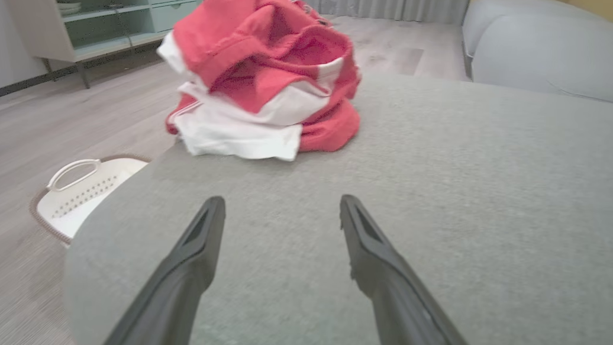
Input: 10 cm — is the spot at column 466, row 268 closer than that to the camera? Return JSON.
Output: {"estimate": false}
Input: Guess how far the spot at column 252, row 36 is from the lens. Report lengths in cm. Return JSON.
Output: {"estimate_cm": 24.4}
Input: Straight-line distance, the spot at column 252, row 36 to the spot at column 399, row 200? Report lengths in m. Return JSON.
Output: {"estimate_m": 0.178}
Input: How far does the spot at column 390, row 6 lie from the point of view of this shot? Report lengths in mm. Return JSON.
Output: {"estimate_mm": 3343}
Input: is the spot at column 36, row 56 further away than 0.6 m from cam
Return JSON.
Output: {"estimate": true}
